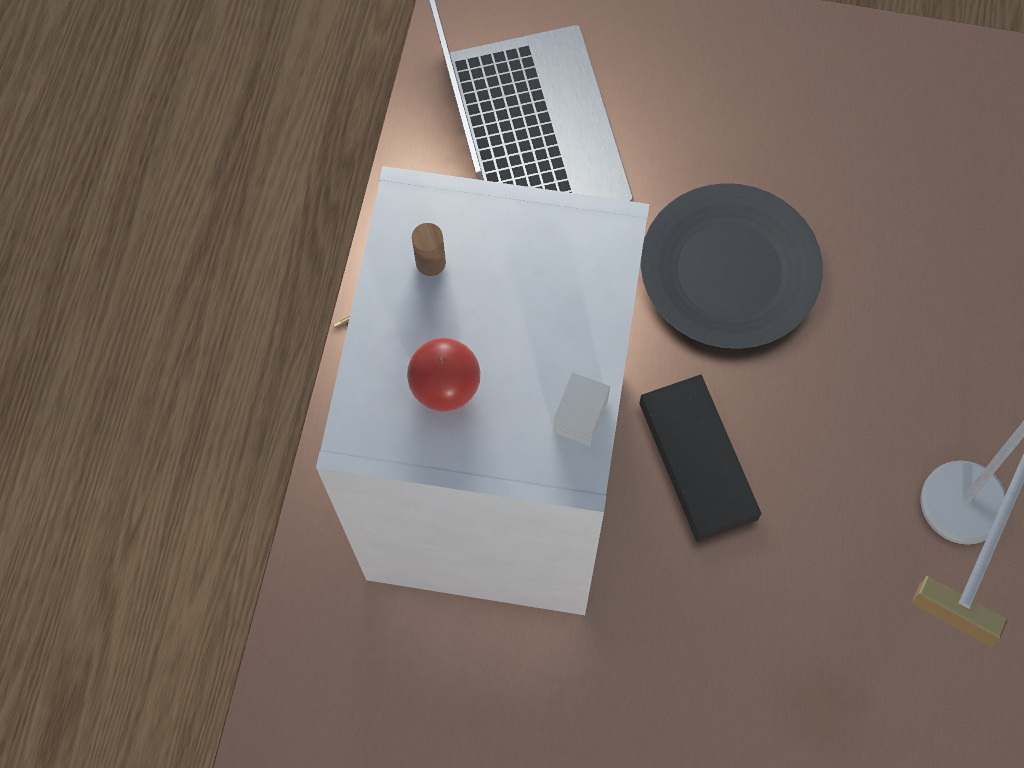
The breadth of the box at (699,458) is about 0.3 feet.
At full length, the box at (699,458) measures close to 0.7 feet.
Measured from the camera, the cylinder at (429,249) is 4.8 feet away.
